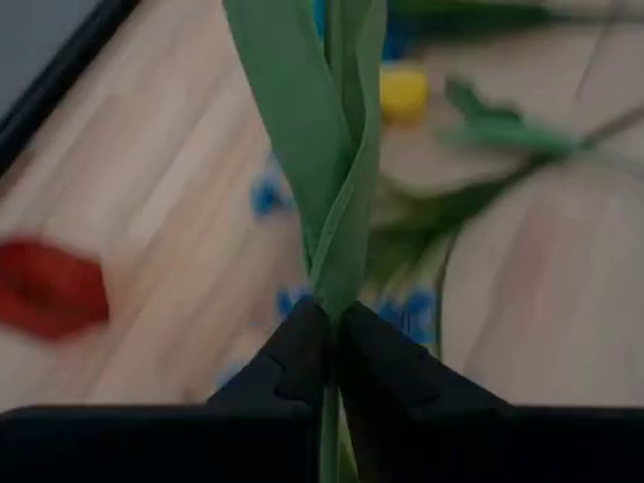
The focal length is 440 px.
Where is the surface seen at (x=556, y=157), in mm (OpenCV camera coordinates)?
(161, -58, 310)

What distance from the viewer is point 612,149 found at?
309mm

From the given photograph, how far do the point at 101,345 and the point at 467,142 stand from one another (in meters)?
0.296

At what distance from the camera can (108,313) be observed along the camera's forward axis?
0.295 meters

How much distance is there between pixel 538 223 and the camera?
295 mm

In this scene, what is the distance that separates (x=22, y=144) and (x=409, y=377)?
408mm

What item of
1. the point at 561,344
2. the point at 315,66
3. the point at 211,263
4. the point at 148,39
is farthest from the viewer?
the point at 148,39

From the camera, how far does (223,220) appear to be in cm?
31.6

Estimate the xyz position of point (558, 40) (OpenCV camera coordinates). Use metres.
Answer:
(0.182, -0.154, 0.345)

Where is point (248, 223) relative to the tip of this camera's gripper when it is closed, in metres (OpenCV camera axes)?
(-0.057, -0.033, 0.204)

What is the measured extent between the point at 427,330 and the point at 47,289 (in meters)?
0.233

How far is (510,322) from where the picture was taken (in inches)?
10.79

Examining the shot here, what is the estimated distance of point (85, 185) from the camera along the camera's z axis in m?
0.337

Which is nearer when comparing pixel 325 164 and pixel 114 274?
pixel 325 164

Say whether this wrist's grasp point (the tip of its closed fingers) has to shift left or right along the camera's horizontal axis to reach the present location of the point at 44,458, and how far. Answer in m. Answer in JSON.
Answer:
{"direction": "left", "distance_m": 0.026}

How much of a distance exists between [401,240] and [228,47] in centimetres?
23.0

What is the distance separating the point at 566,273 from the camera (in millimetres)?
282

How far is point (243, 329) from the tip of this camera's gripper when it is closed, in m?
0.189

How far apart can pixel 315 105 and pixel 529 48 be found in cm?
32.3

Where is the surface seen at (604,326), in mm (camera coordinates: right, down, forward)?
(169, 51, 269)

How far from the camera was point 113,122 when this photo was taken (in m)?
0.357

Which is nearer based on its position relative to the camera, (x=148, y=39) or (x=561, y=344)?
(x=561, y=344)

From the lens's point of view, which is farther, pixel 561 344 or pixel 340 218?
pixel 561 344

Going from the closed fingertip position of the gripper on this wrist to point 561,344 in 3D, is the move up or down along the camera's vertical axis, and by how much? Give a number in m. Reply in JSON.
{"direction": "down", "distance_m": 0.041}

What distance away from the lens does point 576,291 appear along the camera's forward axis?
0.277m

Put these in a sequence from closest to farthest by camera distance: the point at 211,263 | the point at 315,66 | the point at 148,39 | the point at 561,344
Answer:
1. the point at 315,66
2. the point at 561,344
3. the point at 211,263
4. the point at 148,39

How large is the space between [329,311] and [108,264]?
267mm
